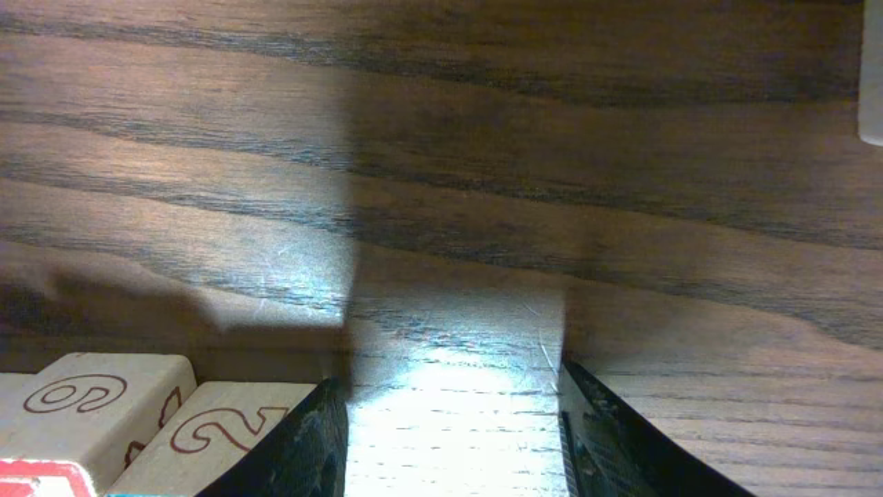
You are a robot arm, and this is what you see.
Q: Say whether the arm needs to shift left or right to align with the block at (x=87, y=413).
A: left
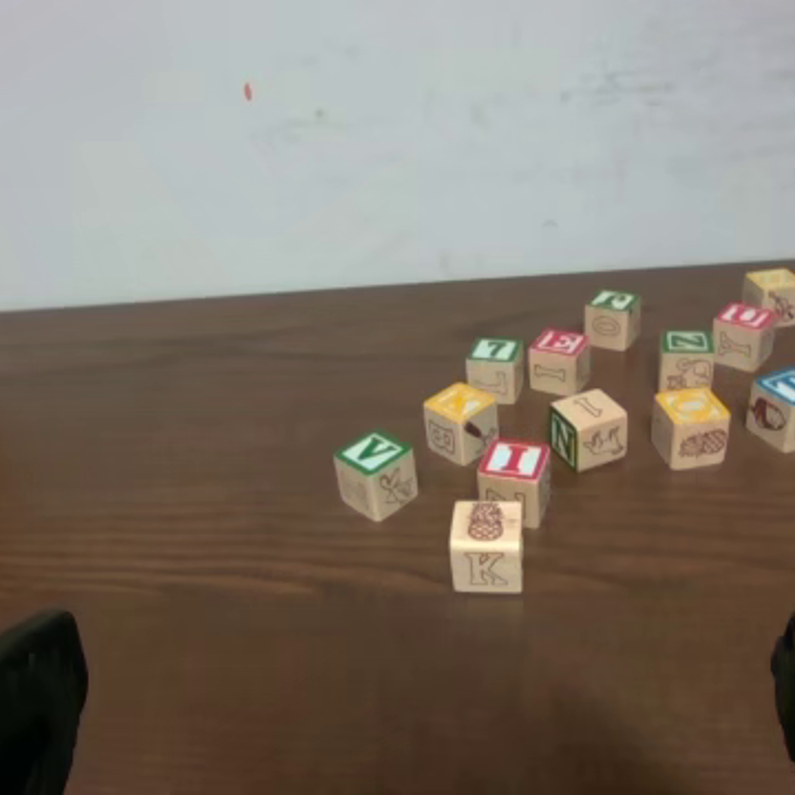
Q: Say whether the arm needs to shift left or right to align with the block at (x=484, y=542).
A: right
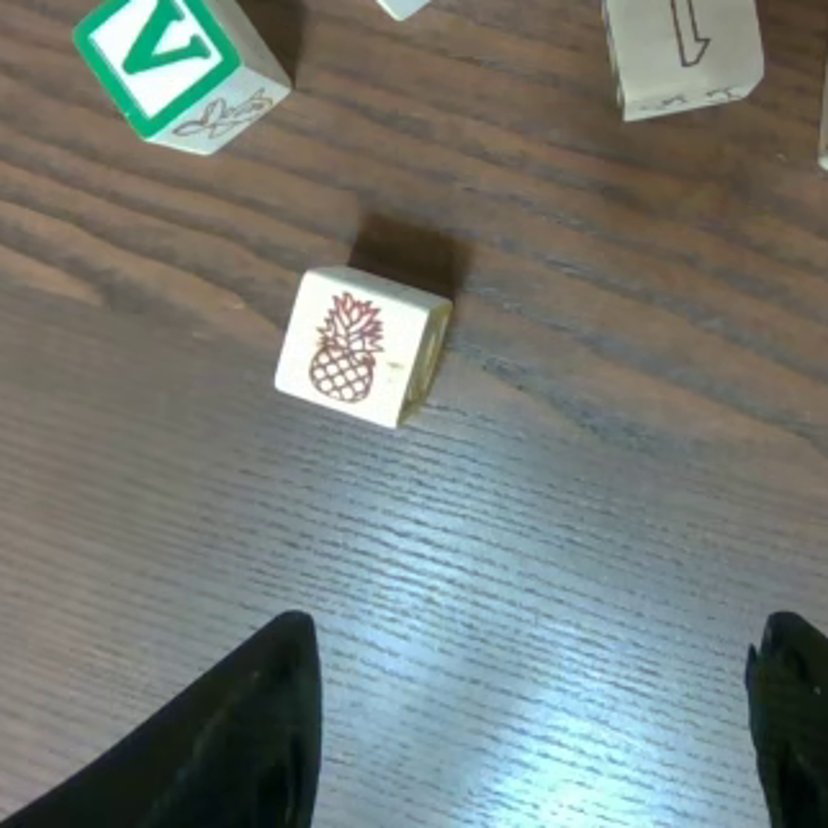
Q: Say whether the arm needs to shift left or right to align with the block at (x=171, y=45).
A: left
